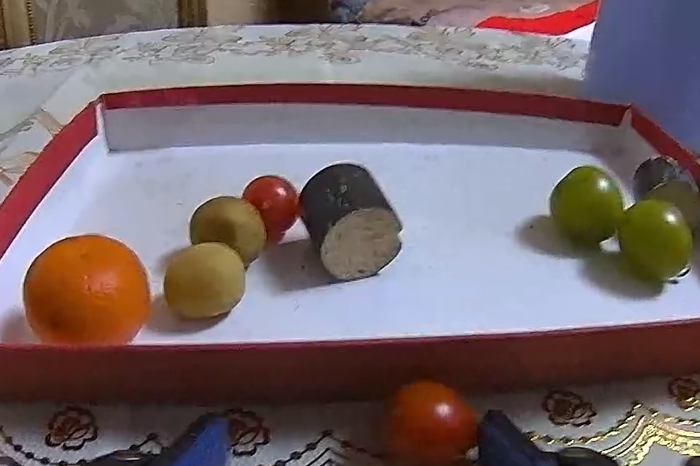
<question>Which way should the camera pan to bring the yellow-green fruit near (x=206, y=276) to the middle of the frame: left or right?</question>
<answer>left</answer>
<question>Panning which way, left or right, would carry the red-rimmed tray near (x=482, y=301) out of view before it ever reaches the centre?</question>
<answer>left</answer>
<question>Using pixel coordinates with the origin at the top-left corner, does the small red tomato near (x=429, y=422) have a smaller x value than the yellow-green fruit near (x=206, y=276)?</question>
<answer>no</answer>
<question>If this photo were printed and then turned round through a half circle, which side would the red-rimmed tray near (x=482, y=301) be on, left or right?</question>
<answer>left</answer>
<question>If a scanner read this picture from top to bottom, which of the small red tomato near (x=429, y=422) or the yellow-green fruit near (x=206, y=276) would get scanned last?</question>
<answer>the small red tomato</answer>
